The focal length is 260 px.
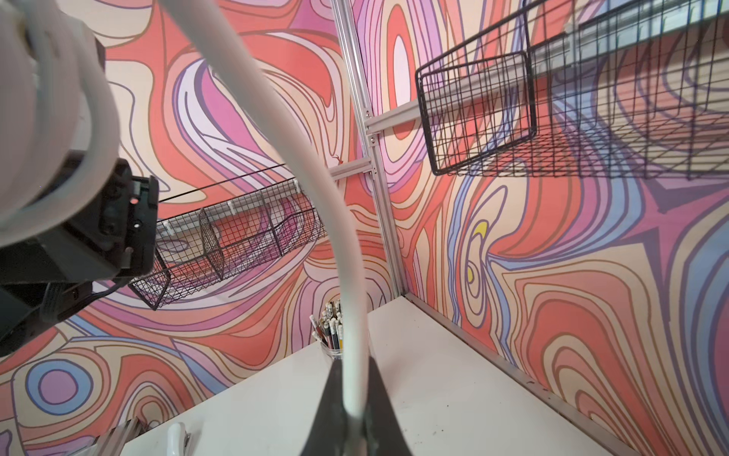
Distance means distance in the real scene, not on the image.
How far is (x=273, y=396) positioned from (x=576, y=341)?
1.799 feet

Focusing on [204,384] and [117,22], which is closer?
[117,22]

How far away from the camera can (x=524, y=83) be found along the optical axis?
29.2cm

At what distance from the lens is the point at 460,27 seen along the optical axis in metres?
0.385

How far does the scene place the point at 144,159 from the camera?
522 millimetres

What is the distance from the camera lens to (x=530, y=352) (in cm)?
43.7

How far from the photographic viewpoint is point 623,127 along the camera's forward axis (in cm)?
26.1

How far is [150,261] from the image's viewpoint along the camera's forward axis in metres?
0.160

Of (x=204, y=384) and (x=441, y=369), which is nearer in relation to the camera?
(x=441, y=369)

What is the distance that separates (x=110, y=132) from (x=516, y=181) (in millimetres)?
446

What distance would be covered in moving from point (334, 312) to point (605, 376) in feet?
1.268

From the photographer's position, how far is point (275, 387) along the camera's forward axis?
21.86 inches

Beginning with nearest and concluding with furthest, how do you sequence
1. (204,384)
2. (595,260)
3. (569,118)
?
(569,118)
(595,260)
(204,384)

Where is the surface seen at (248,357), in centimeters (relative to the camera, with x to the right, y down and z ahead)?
(-26.9, 31.4, 66.0)

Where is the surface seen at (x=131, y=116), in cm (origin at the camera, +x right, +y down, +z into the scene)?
(-43.7, -20.6, 50.4)

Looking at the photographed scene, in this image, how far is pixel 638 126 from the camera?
0.252m

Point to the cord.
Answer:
(315, 177)

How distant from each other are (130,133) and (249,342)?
0.506 m
